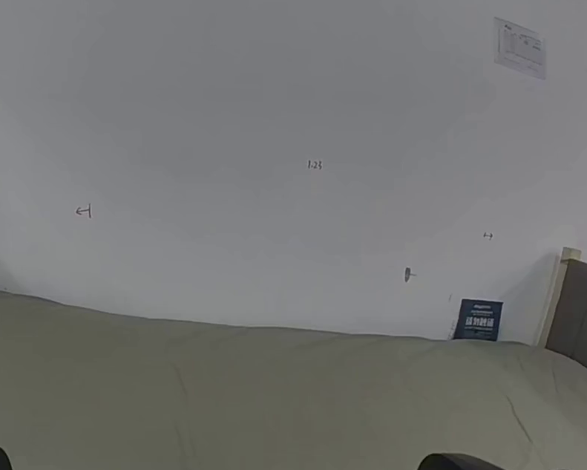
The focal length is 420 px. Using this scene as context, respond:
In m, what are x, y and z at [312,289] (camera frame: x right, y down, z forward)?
(0.056, 0.160, 1.232)

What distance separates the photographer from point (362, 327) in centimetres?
127.4

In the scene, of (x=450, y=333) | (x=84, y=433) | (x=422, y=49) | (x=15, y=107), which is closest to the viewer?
(x=84, y=433)

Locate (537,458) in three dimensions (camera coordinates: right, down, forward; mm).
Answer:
(482, 401, 647)

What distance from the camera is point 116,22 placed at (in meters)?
1.036

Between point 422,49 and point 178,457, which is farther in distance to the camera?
point 422,49

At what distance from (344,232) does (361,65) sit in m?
0.486

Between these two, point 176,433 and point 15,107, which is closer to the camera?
point 176,433

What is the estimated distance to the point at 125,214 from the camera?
44.14 inches

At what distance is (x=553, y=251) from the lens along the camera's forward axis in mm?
1352

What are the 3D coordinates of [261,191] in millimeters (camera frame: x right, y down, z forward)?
(-87, -121, 1171)

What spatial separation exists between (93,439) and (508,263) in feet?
4.339

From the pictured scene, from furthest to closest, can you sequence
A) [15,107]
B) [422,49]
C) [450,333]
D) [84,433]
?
[450,333] → [422,49] → [15,107] → [84,433]

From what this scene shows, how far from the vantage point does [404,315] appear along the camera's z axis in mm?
1293

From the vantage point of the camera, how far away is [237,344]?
1.000 meters

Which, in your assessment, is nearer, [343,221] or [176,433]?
[176,433]

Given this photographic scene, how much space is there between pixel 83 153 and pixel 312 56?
0.704m

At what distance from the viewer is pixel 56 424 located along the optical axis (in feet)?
1.786

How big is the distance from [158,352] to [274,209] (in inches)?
20.29

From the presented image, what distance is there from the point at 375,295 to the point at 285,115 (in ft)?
1.937

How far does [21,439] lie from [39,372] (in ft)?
0.706

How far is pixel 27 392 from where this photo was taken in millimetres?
604

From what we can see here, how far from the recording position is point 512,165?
1.280 m
